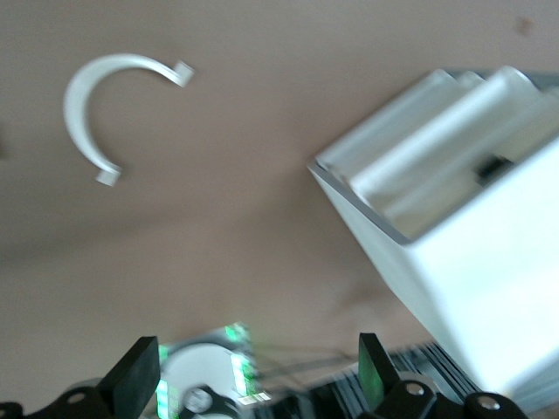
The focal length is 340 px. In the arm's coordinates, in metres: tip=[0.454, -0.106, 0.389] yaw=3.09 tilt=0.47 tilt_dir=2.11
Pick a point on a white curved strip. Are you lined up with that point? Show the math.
White curved strip: at (80, 87)
Spot straight below the gripper: (200, 139)
Gap right in the picture: about -0.140 m
Gap up in the picture: about 0.081 m
Picture right, in the arm's axes = (cos(yaw), sin(yaw)) = (cos(3.09), sin(3.09)) = (-0.999, 0.052)
Picture up, in the arm's axes = (-sin(yaw), cos(yaw)) = (-0.052, -0.999)
Move = gap right * picture right + gap up * picture up = -0.140 * (-0.999, 0.052) + 0.081 * (-0.052, -0.999) = (0.136, -0.088) m
Goal = tip + move = (0.454, -0.106) + (0.136, -0.088) = (0.590, -0.194) m
Length of the move = sqrt(0.136^2 + (-0.088)^2) = 0.162 m
Lined up (within 0.02 m)? 0.162 >= 0.02, so no
